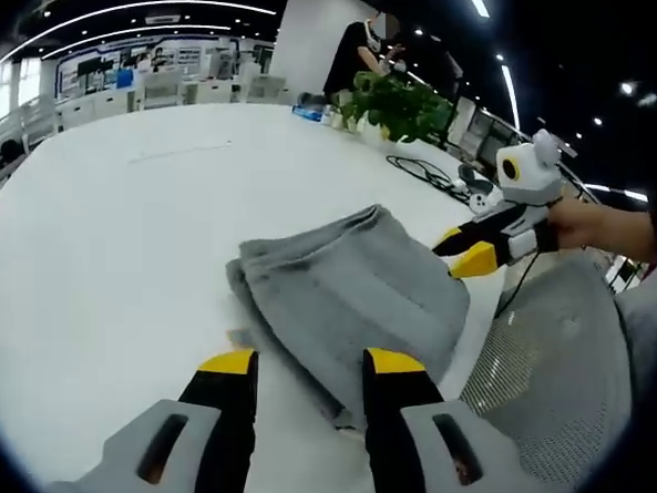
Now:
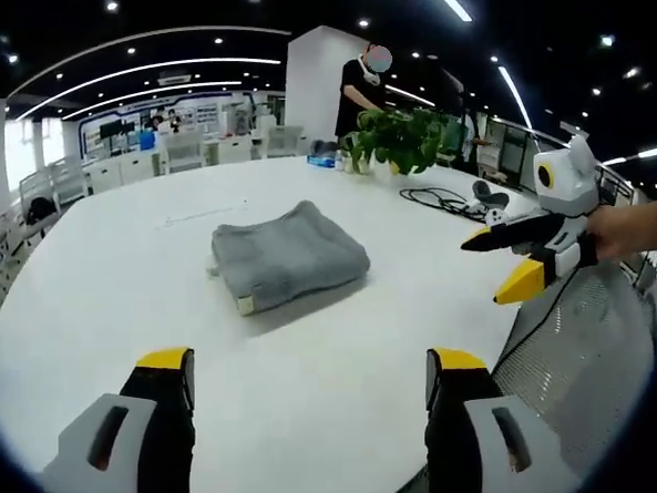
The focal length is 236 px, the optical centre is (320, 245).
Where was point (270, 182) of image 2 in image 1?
[255, 126]
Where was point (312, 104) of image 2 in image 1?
[301, 59]
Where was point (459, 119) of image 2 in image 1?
[449, 102]
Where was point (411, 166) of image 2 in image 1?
[402, 135]
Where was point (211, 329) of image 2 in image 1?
[195, 284]
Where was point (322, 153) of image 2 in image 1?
[309, 105]
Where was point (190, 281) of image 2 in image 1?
[167, 225]
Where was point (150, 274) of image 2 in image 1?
[120, 215]
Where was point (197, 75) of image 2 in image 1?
[187, 17]
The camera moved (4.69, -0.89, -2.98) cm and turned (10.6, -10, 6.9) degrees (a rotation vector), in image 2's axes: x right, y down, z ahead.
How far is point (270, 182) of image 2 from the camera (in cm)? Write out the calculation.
Same point in image 1: (255, 126)
Lens distortion: too large to triangulate
Depth ≈ 73.5 cm
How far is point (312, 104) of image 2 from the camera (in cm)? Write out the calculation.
Same point in image 1: (301, 59)
Lens distortion: too large to triangulate
Depth ≈ 295.2 cm
